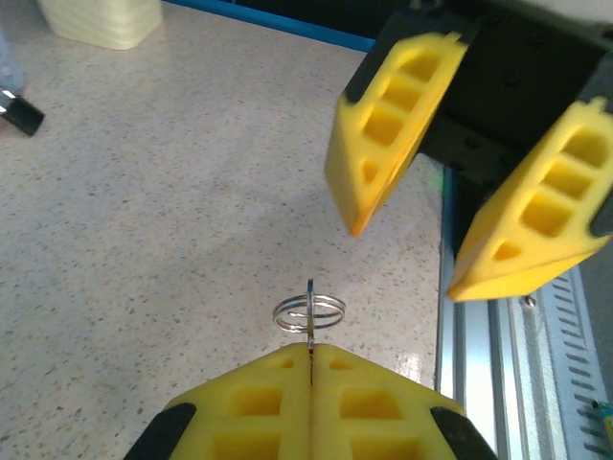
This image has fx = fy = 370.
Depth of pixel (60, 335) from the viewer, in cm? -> 25.7 cm.
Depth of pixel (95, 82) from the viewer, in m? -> 0.434 m.
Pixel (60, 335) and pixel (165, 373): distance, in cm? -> 7.9 cm.
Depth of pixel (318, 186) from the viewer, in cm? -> 37.8 cm.
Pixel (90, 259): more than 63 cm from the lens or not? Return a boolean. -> False
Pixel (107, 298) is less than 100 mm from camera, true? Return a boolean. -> False
